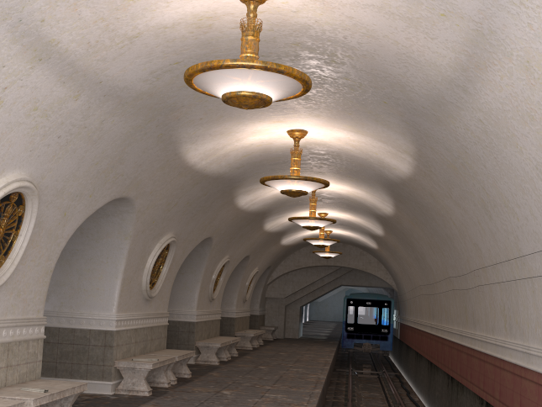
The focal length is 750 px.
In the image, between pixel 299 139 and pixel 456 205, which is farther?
pixel 299 139

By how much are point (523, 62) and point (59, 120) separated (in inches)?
166

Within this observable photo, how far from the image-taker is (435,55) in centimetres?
617

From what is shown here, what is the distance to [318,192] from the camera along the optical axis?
16667 mm

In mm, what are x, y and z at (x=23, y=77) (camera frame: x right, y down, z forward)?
(-2008, -1014, 6098)

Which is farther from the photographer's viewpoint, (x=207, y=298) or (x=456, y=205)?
(x=207, y=298)

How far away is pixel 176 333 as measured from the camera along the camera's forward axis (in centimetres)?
1730

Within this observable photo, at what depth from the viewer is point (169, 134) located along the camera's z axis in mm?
9345

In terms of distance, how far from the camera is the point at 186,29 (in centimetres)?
668

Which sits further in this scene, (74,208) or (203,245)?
(203,245)

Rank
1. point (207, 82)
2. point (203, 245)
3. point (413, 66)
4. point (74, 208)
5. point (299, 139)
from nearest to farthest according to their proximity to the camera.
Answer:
point (207, 82), point (413, 66), point (74, 208), point (299, 139), point (203, 245)

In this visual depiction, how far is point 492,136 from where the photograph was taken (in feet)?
22.4

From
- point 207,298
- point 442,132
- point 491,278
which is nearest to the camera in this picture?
point 442,132

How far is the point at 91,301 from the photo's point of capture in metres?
11.5

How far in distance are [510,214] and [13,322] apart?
17.7 feet

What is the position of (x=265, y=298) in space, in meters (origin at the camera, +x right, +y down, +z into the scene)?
(-0.24, 3.96, 30.71)

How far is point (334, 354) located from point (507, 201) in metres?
16.0

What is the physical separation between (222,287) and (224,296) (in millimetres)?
3122

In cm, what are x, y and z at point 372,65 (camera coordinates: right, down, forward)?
(97, -132, 723)

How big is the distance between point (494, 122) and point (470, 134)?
0.80 m

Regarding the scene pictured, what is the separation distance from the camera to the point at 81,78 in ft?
22.1

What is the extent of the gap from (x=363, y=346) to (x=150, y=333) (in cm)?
1940

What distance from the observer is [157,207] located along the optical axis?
453 inches
